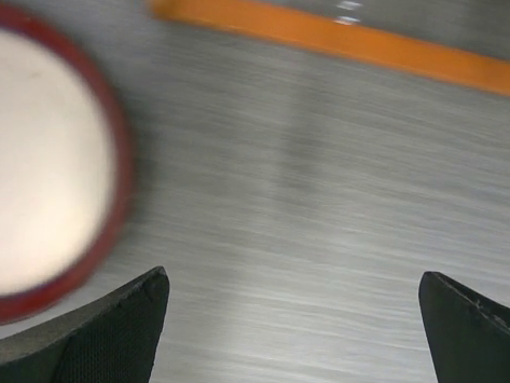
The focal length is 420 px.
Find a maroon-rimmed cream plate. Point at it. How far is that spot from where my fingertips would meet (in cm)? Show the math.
Where the fingertips would meet: pixel (297, 277), depth ~ 14.9 cm
Maroon-rimmed cream plate: pixel (49, 172), depth ~ 27.4 cm
Ahead = object depth - fingertip depth = 27.4 - 14.9 = 12.5 cm
Right of the fingertips ~ -16.6 cm
Down from the fingertips ~ -5.3 cm
Total distance = sqrt(ahead**2 + right**2 + down**2) = sqrt(12.5**2 + (-16.6)**2 + (-5.3)**2) = 21.4 cm
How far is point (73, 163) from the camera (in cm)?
27.5
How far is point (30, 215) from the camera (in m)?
0.275
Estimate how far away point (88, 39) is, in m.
0.274
